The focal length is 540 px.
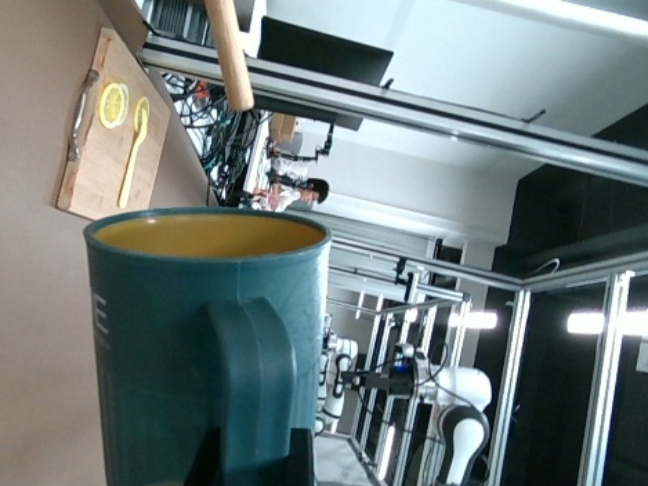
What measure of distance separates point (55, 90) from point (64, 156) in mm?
85

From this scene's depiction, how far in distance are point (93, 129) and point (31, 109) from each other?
0.124 metres

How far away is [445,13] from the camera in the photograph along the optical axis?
3.420 metres

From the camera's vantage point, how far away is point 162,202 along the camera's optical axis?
112.4 cm

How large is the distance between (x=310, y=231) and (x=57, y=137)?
1.755 feet

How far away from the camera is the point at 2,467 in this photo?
2.093 feet

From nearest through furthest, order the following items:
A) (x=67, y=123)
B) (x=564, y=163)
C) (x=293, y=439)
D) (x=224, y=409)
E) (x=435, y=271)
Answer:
(x=224, y=409) → (x=293, y=439) → (x=67, y=123) → (x=564, y=163) → (x=435, y=271)

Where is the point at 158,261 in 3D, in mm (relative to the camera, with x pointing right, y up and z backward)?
(-41, -5, -131)

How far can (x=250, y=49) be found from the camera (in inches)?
45.63

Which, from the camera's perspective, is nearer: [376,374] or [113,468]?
[113,468]

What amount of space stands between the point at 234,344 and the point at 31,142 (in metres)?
0.540

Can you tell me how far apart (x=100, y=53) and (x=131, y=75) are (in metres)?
0.089

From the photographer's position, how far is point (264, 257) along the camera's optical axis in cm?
13.9

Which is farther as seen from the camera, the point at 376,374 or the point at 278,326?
the point at 376,374

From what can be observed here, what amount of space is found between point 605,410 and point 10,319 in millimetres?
1323

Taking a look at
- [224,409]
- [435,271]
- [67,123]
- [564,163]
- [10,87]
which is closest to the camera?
[224,409]

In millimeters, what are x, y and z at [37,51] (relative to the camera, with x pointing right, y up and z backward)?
(-294, 197, -533)

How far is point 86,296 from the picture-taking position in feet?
2.647

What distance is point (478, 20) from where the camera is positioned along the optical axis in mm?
3439

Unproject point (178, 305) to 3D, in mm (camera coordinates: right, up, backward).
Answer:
(-37, -16, -133)

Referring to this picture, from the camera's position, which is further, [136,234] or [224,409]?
[136,234]

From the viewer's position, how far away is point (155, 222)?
18.5 cm

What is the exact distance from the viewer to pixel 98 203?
0.736 m
